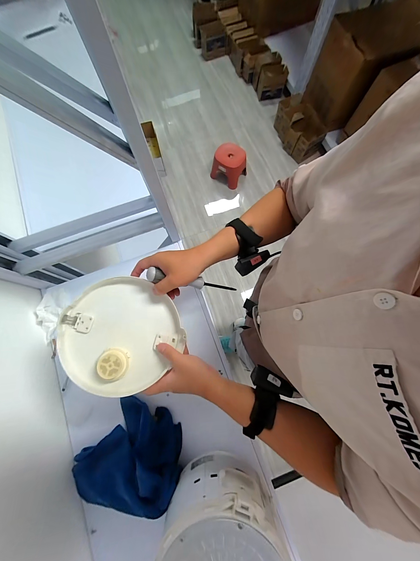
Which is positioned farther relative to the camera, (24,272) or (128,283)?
(24,272)

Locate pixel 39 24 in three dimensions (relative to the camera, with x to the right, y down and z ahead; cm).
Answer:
(-80.0, -119.8, 102.6)

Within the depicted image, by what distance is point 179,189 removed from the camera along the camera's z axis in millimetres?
1708

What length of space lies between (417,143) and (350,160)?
55mm

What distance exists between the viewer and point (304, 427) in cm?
32.4

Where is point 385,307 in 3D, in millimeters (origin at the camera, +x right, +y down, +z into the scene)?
(152, 24, 189)

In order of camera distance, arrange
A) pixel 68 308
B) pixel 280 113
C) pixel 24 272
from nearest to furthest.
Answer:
1. pixel 68 308
2. pixel 24 272
3. pixel 280 113

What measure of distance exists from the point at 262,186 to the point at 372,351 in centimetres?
189.2

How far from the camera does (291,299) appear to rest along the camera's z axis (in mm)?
314

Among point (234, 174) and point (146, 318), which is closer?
point (146, 318)

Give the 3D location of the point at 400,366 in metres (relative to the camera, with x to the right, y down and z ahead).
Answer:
(0.157, 0.071, 0.180)

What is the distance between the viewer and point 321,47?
57.20 inches

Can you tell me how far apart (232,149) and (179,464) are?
5.906 feet

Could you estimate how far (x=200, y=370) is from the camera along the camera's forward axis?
1.225 feet

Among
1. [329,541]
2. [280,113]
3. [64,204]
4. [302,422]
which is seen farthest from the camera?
[280,113]

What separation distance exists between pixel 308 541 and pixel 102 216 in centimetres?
176.7

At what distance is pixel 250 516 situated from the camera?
314 mm

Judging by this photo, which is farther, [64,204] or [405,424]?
[64,204]

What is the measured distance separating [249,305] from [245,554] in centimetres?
48.1

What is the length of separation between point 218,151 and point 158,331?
5.211 feet

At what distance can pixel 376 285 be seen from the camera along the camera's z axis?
19.5 centimetres

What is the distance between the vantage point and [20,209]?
0.591 meters

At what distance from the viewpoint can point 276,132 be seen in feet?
6.012
